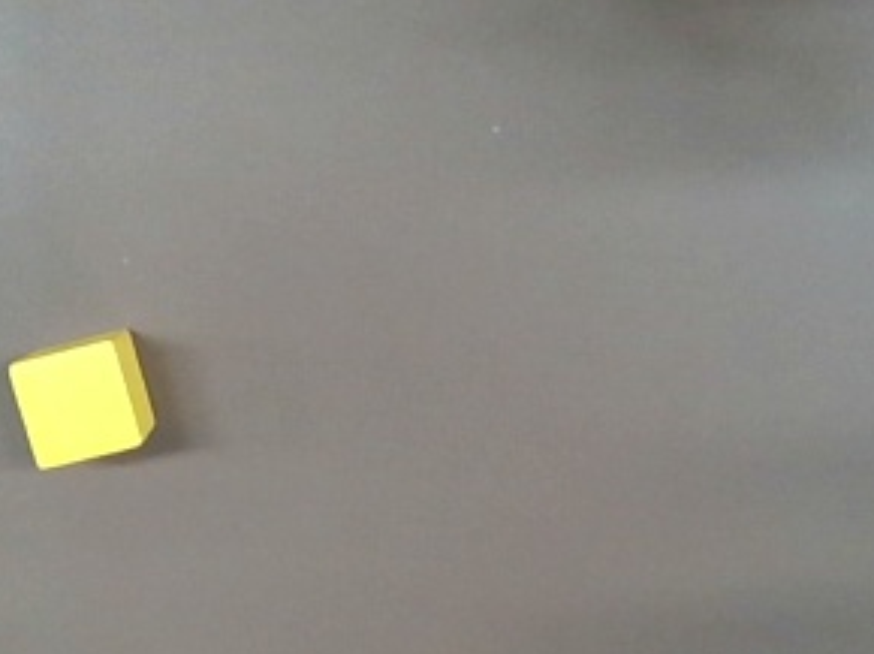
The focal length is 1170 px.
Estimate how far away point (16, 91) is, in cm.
53.3
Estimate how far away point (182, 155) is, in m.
0.54
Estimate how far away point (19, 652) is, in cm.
59.9
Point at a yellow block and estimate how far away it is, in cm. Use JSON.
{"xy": [79, 390], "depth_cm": 51.3}
